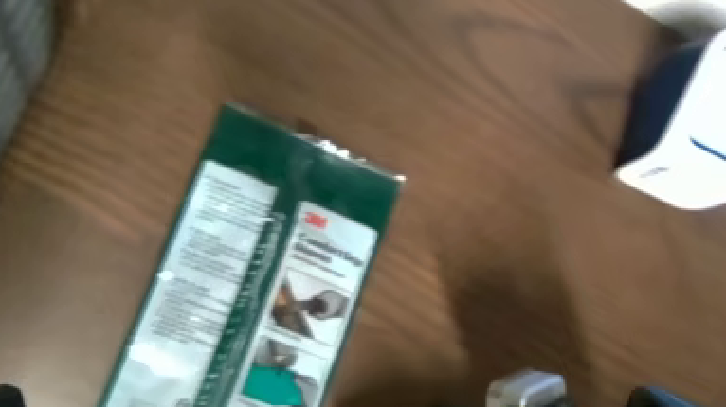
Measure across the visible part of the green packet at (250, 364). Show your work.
Physical size ≈ 13.3 cm
Endpoints: (137, 320), (324, 393)
Apparent size = √((324 - 137)² + (393 - 320)²) = 201 px
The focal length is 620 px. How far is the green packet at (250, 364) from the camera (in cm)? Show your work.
Distance = focal length × physical size / apparent size = 620 × 13.3 / 201 = 41.0 cm
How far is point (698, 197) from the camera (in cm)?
49.7
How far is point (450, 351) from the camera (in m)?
0.456
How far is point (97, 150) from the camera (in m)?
0.405
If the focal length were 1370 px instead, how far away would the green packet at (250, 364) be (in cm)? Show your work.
Distance = focal length × physical size / apparent size = 1370 × 13.3 / 201 = 90.7 cm
